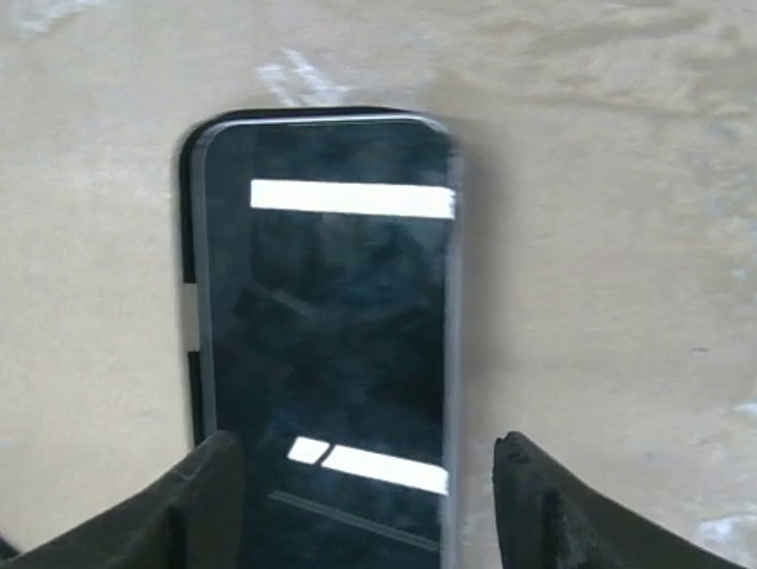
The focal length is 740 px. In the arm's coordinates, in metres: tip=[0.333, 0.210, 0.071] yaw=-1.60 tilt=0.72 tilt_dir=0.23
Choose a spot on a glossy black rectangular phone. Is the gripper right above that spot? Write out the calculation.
Glossy black rectangular phone: at (331, 342)
Where the gripper would land: (410, 391)
Error right in the picture ≈ -0.021 m
Error up in the picture ≈ 0.013 m
Picture right, in the arm's axes = (cos(yaw), sin(yaw)) = (cos(-1.60), sin(-1.60)) = (-0.029, -1.000)
Picture up, in the arm's axes = (-sin(yaw), cos(yaw)) = (1.000, -0.029)
Move = error right × picture right + error up × picture up = -0.021 × (-0.029, -1.000) + 0.013 × (1.000, -0.029) = (0.014, 0.021) m
Goal = tip + move = (0.333, 0.210) + (0.014, 0.021) = (0.347, 0.231) m
Distance to move = √(0.014² + 0.021²) = 0.025 m
Lined up (within 0.02 m)? 0.025 ≥ 0.02, so no
